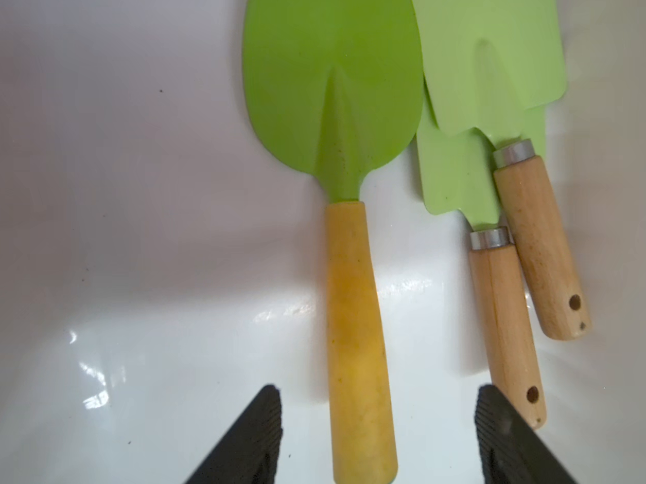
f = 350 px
1. Ranking the storage box located at [43, 148] and the spot at pixel [297, 405] by distance from the camera, which comes out farther?
the spot at pixel [297, 405]
2. Distance between the shovel located at [332, 57] and the storage box located at [43, 148] please
10.4 centimeters
3. depth of the shovel located at [332, 57]
13.2 centimeters
4. How far from the camera would you say the spot at pixel [496, 237] is?
15.0 centimeters
5. Now find how far the spot at pixel [496, 237] is from the spot at pixel [408, 448].
11.3 centimeters
6. I need to know which of the spot at pixel [408, 448] and the spot at pixel [49, 21] is farther from the camera.
the spot at pixel [408, 448]
